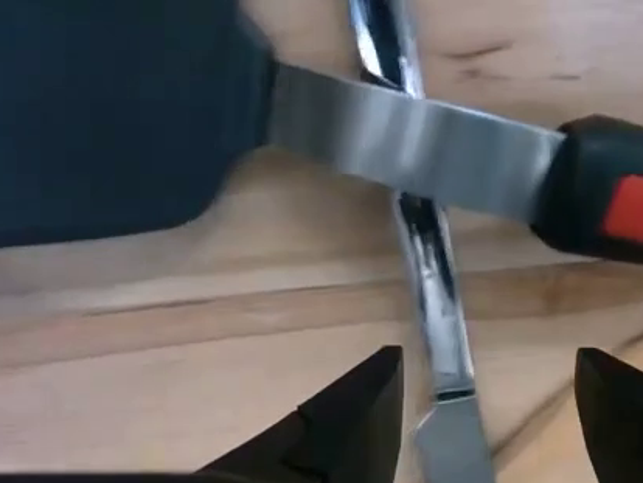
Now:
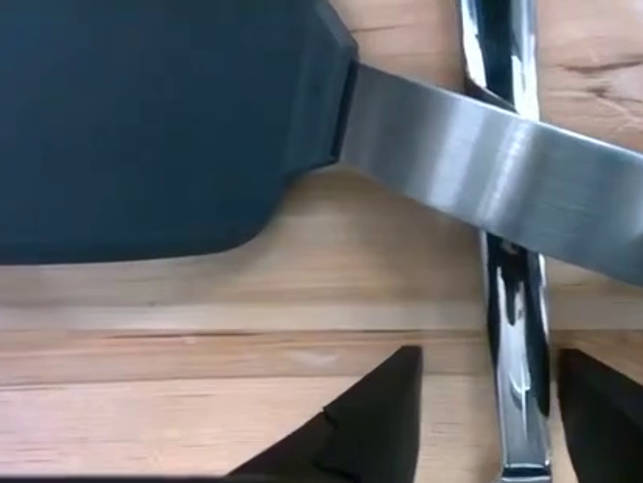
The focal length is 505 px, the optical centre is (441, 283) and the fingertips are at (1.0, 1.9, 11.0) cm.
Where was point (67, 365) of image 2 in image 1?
[44, 345]
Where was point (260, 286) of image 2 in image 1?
[213, 258]
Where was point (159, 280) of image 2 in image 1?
[121, 260]
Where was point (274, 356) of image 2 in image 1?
[231, 319]
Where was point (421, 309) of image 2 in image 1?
[354, 265]
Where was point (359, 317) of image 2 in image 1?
[302, 277]
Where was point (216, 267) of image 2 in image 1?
[173, 244]
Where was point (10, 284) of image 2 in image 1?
out of view
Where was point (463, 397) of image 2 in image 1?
[396, 338]
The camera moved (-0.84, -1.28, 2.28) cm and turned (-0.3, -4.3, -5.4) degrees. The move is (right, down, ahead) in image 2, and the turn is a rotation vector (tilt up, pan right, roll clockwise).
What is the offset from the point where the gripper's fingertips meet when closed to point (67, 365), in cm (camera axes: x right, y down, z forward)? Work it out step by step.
In image 1: (44, 345)
Lens distortion: small
Corrected for the turn = (44, 345) rotated by (0.3, 4.3, 5.4) degrees = (98, 305)
Parallax in y = 305 - 365 = -60 px
Pixels from centre = 305 - 283 = 22 px
Depth = (focal length · move down - pixels from centre · move ahead) / parallax = (505 · (-1.28) - 22 · 2.28) / (-60) = (-646.4 - 50.16) / (-60) = -696.56 / (-60) = 11.6 cm
Right of the camera = (x - centre x) · depth / focal length = (67 - 441) · 11.6 / 505 = -8.6 cm
Down from the camera = (y - centre y) · depth / focal length = (365 - 283) · 11.6 / 505 = 1.9 cm
From the fingertips = (right, down, depth) - fingertips = (-8.6, 1.9, 11.6) - (1.0, 1.9, 11.0) = (-9.6, 0.0, 0.6) cm
If I closed now, would that point be between the fingertips? no
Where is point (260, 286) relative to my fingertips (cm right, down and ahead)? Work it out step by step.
In image 1: (213, 258)
Lens distortion: small
Corrected for the turn = (213, 258) rotated by (0.3, 4.3, 5.4) degrees = (260, 237)
Parallax in y = 237 - 286 = -49 px
Pixels from centre = 237 - 283 = -46 px
Depth = (focal length · move down - pixels from centre · move ahead) / parallax = (505 · (-1.28) - (-46) · 2.28) / (-49) = (-646.4 - (-104.88)) / (-49) = -541.52 / (-49) = 11.1 cm
Right of the camera = (x - centre x) · depth / focal length = (260 - 441) · 11.1 / 505 = -4.0 cm
Down from the camera = (y - centre y) · depth / focal length = (286 - 283) · 11.1 / 505 = 0.1 cm
From the fingertips = (right, down, depth) - fingertips = (-4.0, 0.1, 11.1) - (1.0, 1.9, 11.0) = (-5.0, -1.8, 0.1) cm
If I closed now, would that point be between the fingertips? maybe
